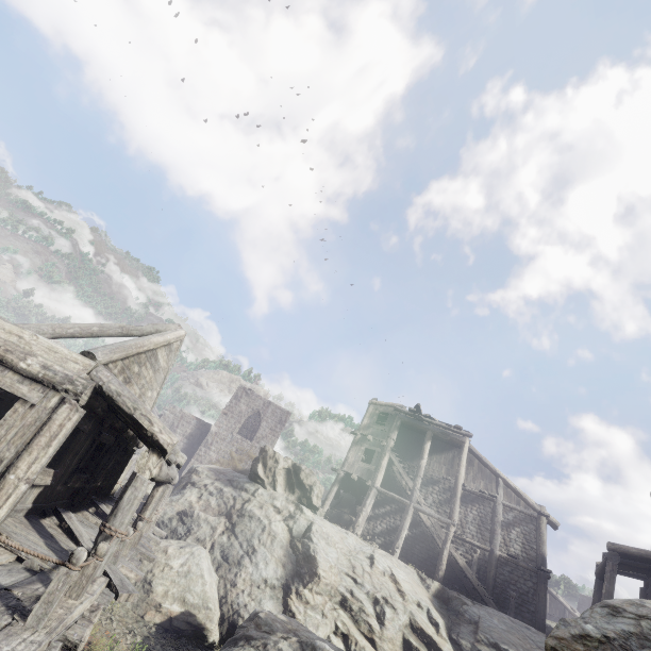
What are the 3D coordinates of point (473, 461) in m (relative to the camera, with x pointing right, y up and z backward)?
(10.16, -9.37, -23.46)

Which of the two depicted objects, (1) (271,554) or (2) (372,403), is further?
(2) (372,403)

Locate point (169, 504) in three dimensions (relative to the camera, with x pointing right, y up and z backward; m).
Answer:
(-7.85, -9.09, -17.19)

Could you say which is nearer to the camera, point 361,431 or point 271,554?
point 271,554

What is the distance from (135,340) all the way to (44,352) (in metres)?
2.25

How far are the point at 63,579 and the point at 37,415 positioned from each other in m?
3.76

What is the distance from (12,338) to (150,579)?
10196mm

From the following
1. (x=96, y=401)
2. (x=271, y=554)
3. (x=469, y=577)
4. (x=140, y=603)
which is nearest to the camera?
(x=96, y=401)

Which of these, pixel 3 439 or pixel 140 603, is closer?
pixel 3 439

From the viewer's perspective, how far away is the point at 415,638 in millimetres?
13494

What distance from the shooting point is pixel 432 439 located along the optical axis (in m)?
24.7

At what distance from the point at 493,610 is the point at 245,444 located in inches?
876

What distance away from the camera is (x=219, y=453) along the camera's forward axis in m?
30.9

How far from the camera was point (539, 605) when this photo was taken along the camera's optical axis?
719 inches

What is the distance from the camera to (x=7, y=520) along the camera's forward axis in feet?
21.7

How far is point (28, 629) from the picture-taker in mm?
3907

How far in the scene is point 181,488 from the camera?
18596mm

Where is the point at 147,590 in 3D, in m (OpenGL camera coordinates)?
(-6.26, -9.37, -12.01)

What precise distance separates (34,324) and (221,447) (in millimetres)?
24394

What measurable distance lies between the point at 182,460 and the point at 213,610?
592 cm

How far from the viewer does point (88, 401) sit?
24.9 ft

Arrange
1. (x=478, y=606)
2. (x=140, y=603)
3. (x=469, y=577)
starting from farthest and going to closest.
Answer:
(x=469, y=577)
(x=478, y=606)
(x=140, y=603)

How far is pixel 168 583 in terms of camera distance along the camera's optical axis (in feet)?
40.4
